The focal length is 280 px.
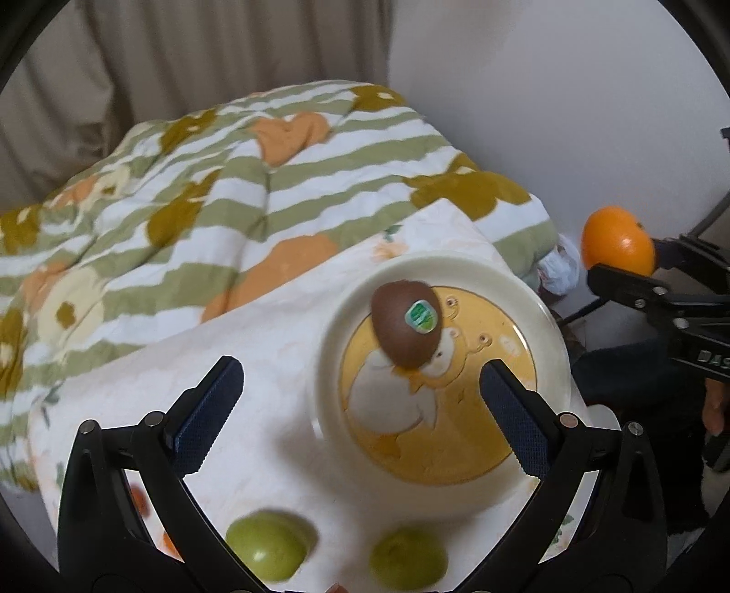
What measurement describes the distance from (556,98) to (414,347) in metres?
0.678

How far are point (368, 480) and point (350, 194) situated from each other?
1.587 feet

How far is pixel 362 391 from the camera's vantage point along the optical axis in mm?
192

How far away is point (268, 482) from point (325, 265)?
0.655 ft

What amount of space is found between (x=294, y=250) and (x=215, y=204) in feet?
0.618

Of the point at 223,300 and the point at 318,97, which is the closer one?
the point at 223,300

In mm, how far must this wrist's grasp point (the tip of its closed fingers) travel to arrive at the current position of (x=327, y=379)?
66

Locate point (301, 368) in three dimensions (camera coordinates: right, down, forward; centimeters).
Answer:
(-4.8, 6.9, 20.5)

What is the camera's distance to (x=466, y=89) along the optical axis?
0.675 m

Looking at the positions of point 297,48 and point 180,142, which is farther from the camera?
point 297,48

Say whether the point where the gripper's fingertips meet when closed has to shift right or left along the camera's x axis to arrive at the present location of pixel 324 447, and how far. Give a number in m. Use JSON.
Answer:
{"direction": "left", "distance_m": 0.024}

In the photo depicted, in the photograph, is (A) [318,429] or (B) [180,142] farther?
(B) [180,142]

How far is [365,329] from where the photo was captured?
0.703ft

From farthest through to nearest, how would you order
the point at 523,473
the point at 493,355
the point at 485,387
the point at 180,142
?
the point at 180,142 → the point at 493,355 → the point at 523,473 → the point at 485,387

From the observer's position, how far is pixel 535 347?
0.201 metres

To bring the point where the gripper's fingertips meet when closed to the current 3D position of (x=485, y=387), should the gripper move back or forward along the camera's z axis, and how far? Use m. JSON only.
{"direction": "back", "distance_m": 0.029}

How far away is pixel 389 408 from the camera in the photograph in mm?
186

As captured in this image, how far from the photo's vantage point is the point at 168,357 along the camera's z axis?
20.3 centimetres

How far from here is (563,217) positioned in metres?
0.584

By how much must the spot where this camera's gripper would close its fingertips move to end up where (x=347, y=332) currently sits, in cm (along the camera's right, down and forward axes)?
(-1.2, 0.5, 7.5)

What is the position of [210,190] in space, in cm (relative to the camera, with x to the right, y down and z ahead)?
(-33.1, -19.1, 52.3)

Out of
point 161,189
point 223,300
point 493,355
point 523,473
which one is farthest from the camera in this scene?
point 161,189

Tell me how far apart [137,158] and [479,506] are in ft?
3.493

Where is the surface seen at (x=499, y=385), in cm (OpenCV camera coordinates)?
(5.0, 3.9, 9.0)

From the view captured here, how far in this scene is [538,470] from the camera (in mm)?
55

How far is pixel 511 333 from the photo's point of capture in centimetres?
21.5

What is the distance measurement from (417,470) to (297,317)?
154 millimetres
